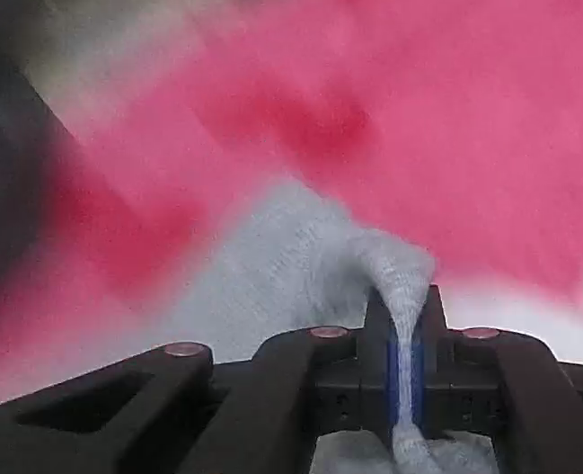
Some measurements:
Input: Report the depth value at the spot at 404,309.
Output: about 0.119 m
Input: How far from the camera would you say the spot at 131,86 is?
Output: about 0.319 m
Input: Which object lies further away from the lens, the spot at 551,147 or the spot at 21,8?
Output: the spot at 21,8
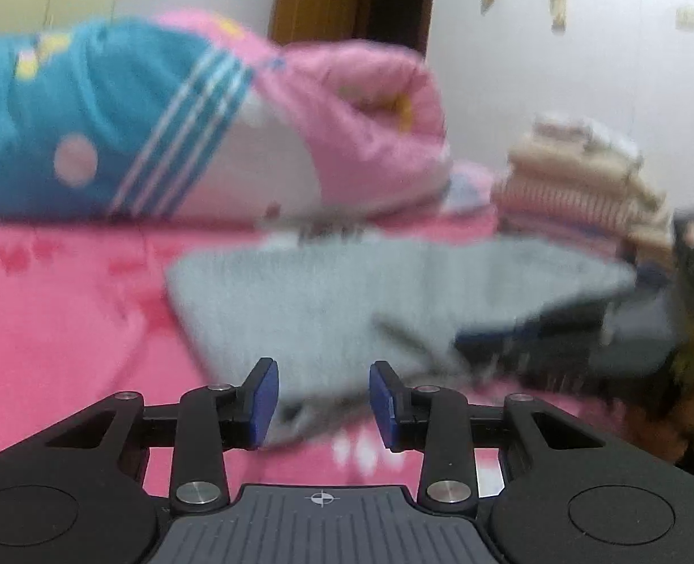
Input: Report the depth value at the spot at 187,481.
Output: about 0.061 m
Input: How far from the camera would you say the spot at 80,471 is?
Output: about 0.057 m
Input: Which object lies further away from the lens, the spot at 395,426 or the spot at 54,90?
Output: the spot at 54,90
